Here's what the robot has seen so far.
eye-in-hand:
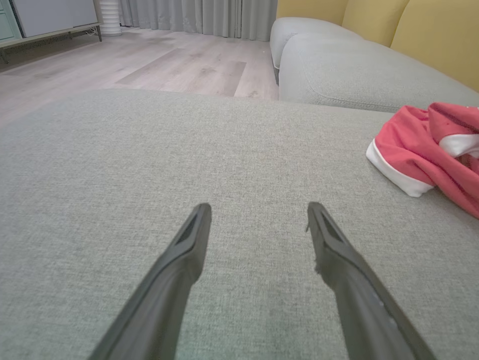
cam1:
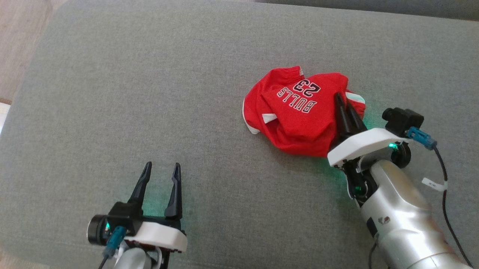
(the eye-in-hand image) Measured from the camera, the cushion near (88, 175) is 20.5 cm away.
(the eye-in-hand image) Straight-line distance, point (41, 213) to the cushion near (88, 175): 4.4 cm.
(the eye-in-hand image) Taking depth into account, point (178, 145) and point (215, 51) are 250.6 cm apart.
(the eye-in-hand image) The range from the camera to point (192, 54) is 228.3 cm.
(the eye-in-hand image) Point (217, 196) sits 18.7 cm from the camera.
